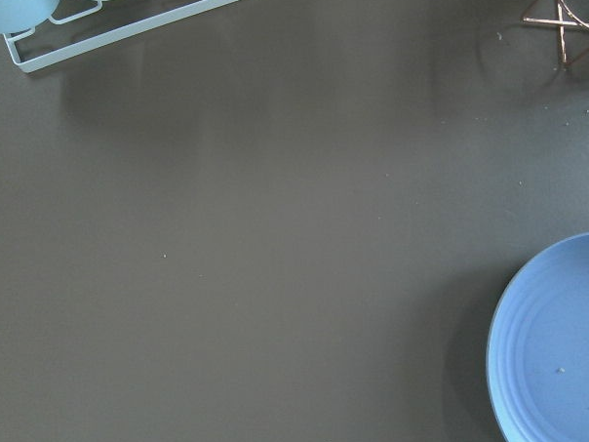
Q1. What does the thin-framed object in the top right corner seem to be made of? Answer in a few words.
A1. Metal wire or thin rods

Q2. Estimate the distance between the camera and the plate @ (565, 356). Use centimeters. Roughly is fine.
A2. 38

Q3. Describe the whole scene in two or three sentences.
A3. The photo looks down on a mostly empty, dark surface. A round dish is partly in view at the lower right, and part of a rack holding a rounded object shows at the top left. A piece of a thin-framed stand is visible in the top right corner.

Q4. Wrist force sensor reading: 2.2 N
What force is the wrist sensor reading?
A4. The wrist force sensor is reading 2.2 N.

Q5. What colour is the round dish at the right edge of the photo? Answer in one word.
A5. Blue

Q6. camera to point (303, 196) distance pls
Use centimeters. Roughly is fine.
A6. 40

